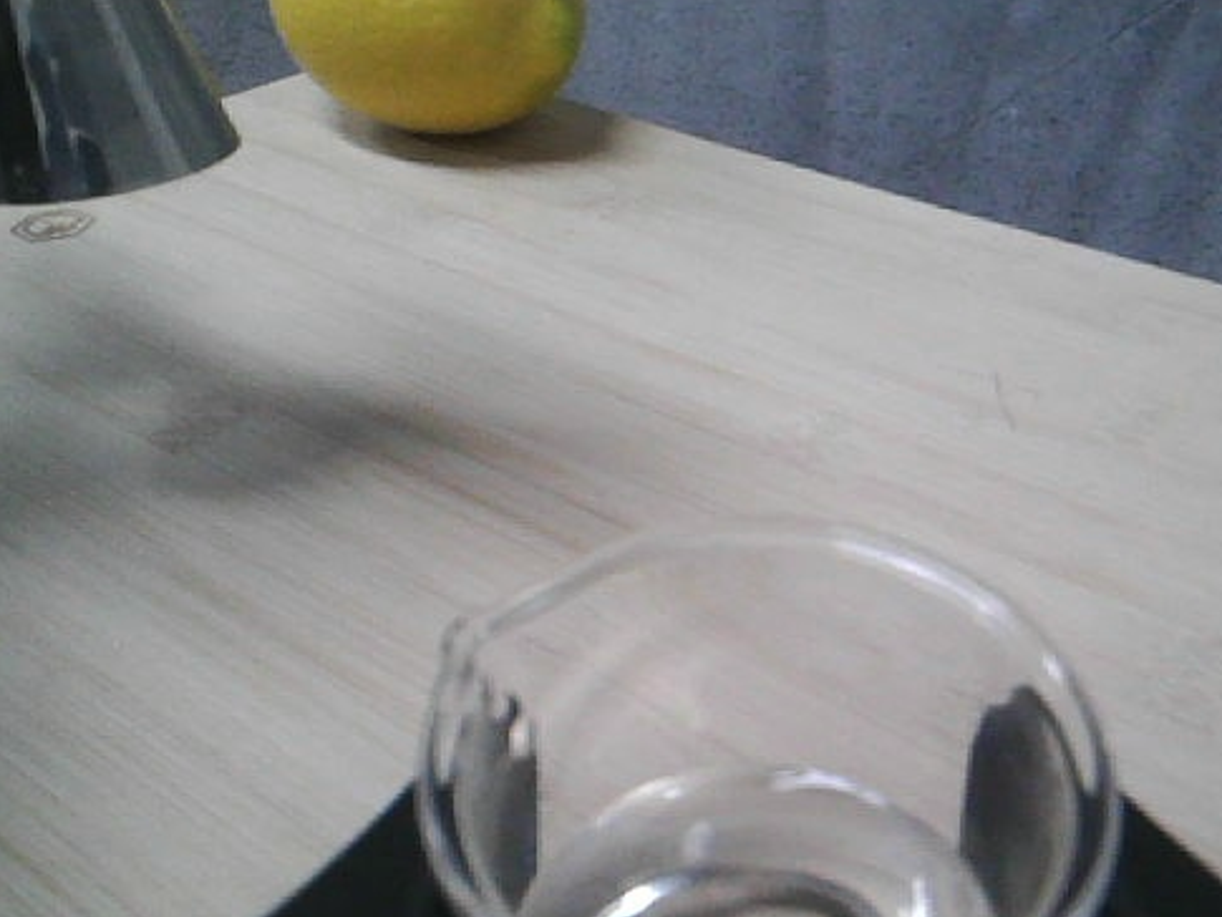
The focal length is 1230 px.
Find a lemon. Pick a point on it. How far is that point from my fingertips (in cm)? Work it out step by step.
Where the fingertips would meet: pixel (772, 802), depth ≈ 11.7 cm
Lemon: pixel (429, 3), depth ≈ 29.3 cm
Forward = object depth - fingertip depth = 29.3 - 11.7 = 17.6 cm
Right of the fingertips ≈ -8.0 cm
Down from the fingertips ≈ -14.1 cm
Straight-line distance = √(forward² + right² + down²) = √(17.6² + (-8.0)² + (-14.1)²) = 23.9 cm
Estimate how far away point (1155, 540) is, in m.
0.201
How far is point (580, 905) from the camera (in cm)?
10.8
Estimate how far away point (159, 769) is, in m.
0.160
